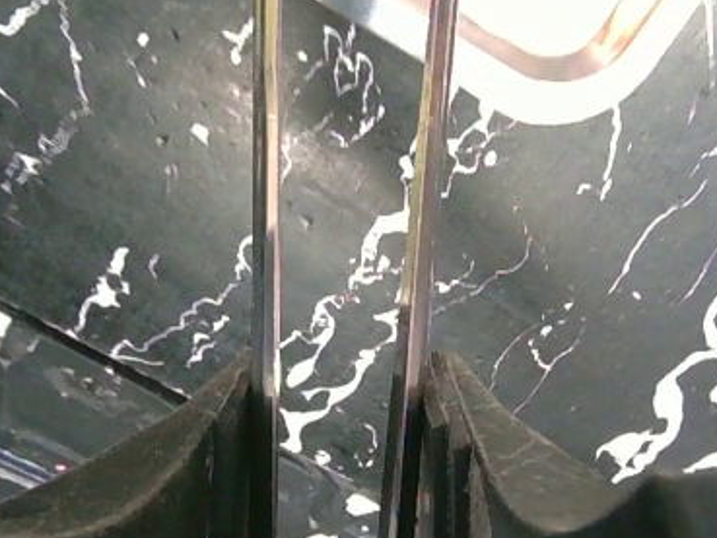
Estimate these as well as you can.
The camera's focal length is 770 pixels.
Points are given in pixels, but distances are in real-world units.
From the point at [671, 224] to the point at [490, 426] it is 20.1 centimeters.
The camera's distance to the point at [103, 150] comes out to 26.2 centimeters.
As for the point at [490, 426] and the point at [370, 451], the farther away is the point at [370, 451].
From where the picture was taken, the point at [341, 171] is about 26.5 centimeters away.
